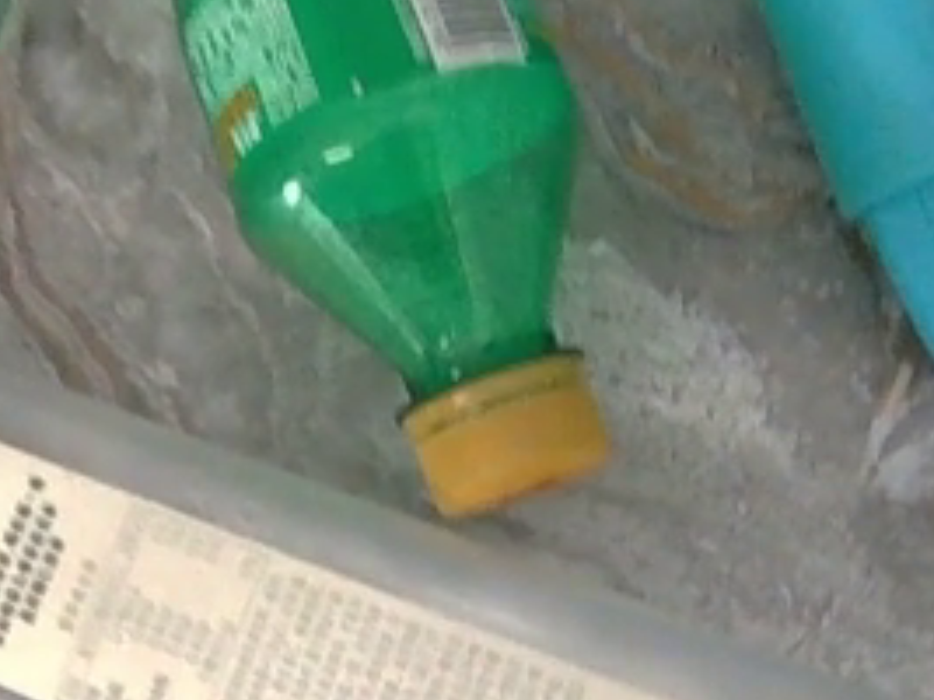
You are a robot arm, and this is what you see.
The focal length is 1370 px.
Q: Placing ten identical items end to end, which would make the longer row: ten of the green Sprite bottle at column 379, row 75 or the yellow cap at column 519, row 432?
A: The green Sprite bottle
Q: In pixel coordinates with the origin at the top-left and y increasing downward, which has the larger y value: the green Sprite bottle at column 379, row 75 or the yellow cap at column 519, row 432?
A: The yellow cap
